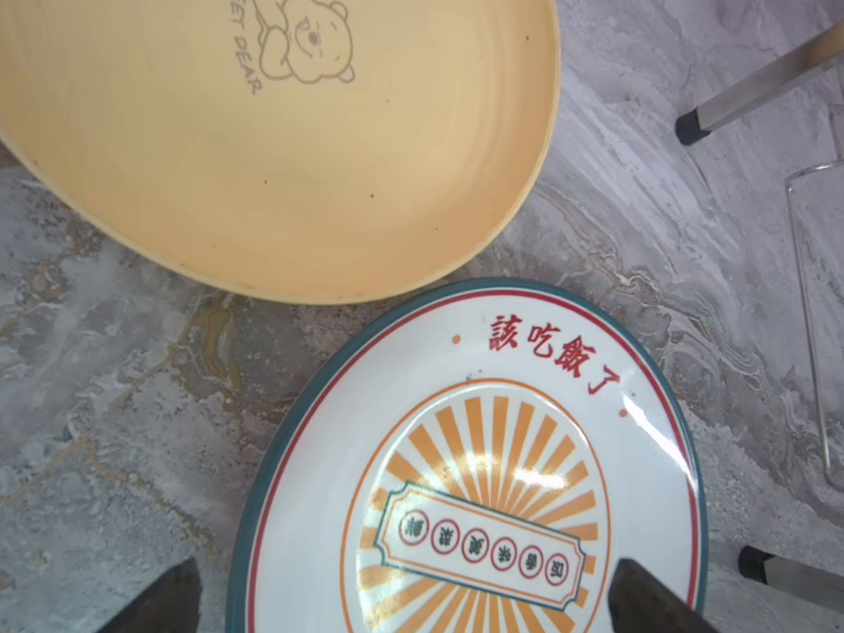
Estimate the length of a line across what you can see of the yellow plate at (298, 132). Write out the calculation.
Physical span ~ 17.3 cm
Edge pixels: (0, 137), (550, 137)
Span in pixels = 550 - 0 = 550 px
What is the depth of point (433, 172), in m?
0.17
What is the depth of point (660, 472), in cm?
19.5
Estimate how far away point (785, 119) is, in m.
0.28
